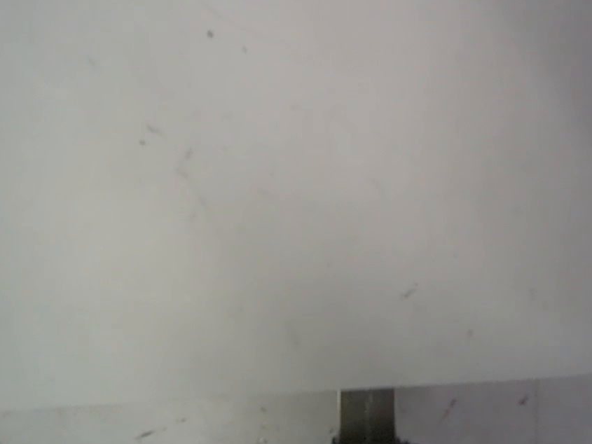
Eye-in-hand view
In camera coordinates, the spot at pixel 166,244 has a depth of 96 millimetres.
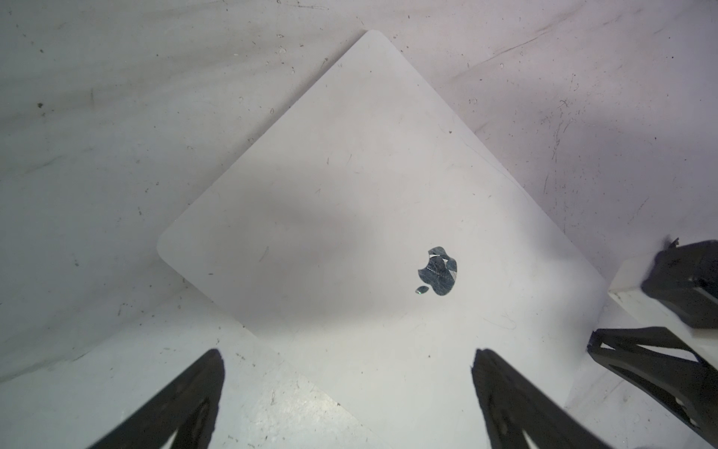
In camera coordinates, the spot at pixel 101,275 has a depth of 140 millimetres.
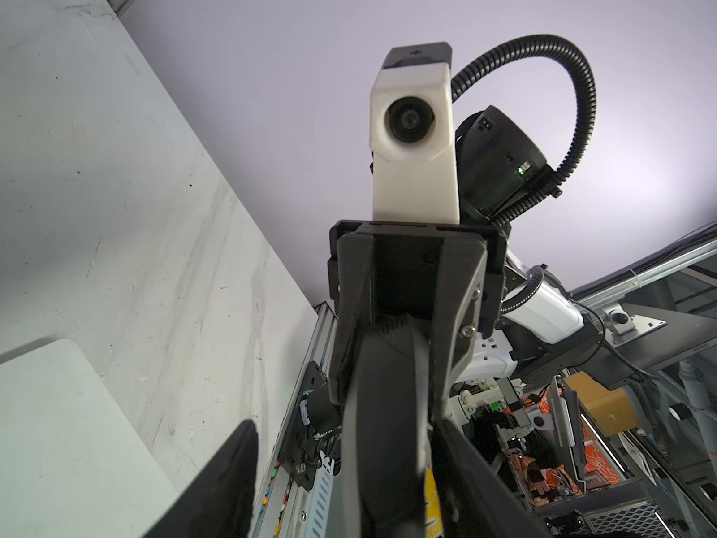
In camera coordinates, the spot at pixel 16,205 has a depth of 260 millimetres.
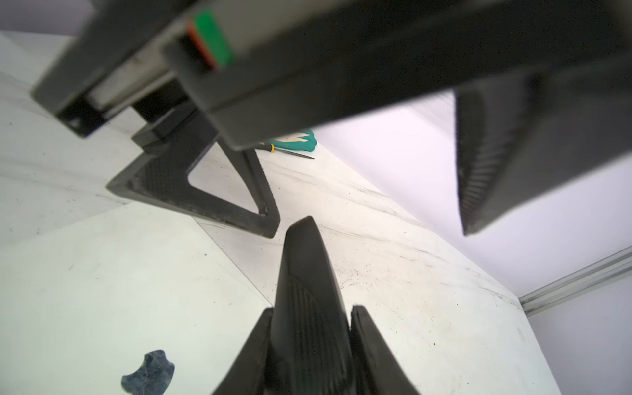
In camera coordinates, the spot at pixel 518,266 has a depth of 588 millimetres.
